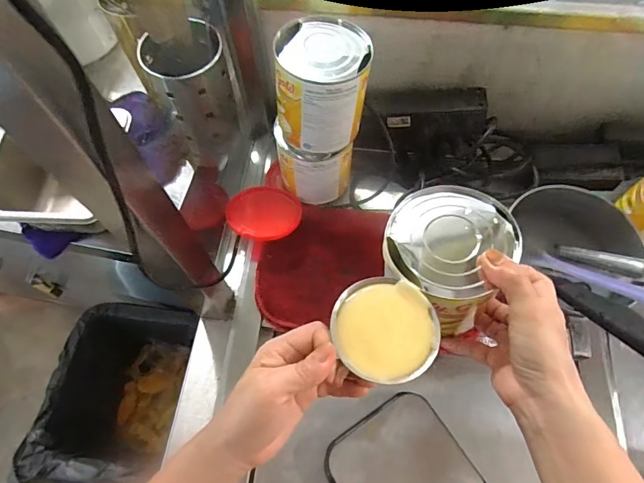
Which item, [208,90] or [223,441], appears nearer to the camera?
[223,441]

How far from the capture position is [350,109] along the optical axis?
438 mm

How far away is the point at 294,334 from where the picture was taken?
29.3 centimetres

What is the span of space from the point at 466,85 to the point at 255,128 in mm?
314

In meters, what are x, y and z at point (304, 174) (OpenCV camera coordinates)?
(-0.022, -0.084, 0.518)

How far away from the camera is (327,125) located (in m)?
0.450

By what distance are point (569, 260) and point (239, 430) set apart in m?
0.401

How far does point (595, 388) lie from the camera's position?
1.615 feet

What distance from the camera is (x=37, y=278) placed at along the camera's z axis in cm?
91.9

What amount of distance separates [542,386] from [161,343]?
40.69 inches

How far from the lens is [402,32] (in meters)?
0.517

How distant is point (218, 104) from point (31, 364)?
4.161 feet

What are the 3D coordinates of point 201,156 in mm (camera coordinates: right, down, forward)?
(-184, -130, 623)

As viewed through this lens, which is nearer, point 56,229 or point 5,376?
point 56,229

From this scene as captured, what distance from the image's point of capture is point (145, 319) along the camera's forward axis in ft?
3.158

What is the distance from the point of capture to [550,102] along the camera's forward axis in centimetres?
57.4

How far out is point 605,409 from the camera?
18.96 inches

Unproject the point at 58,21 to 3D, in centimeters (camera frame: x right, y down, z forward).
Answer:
(-41.2, -34.4, 64.1)

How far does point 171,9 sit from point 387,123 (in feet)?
0.981

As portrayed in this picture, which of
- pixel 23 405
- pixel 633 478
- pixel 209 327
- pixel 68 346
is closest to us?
pixel 633 478

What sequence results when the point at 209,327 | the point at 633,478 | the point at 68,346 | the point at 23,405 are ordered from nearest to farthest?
the point at 633,478
the point at 209,327
the point at 68,346
the point at 23,405

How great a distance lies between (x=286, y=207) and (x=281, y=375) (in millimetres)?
321

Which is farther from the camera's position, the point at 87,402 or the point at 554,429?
the point at 87,402
